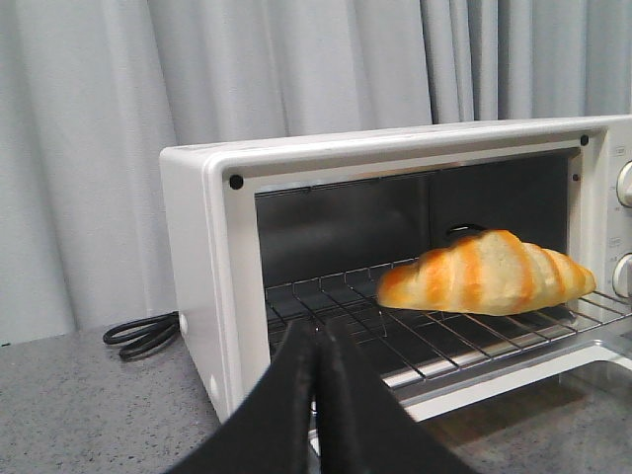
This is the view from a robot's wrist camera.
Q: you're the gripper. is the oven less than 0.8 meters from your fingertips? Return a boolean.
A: True
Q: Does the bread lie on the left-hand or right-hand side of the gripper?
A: Right.
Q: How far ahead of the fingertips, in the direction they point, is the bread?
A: Approximately 0.190 meters.
